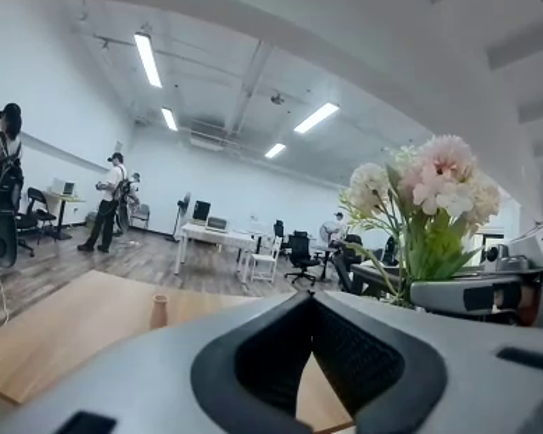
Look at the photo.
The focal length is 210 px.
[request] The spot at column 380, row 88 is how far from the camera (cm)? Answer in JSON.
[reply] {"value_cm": 109.3}
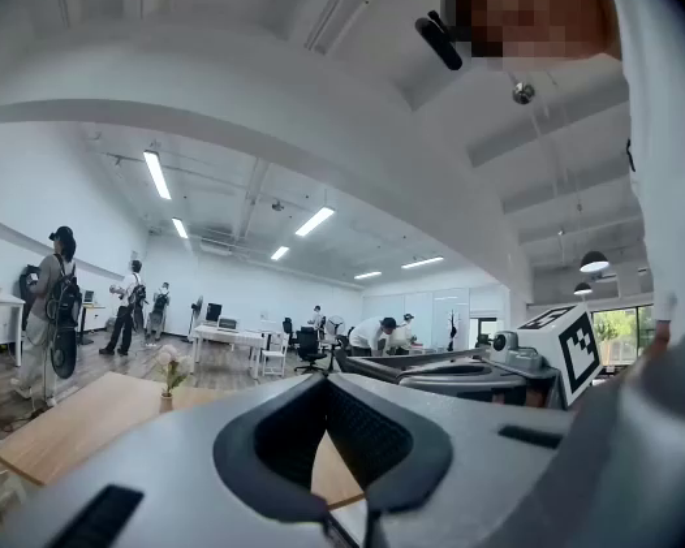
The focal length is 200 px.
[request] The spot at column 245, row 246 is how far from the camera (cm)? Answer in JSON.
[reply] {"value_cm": 541.5}
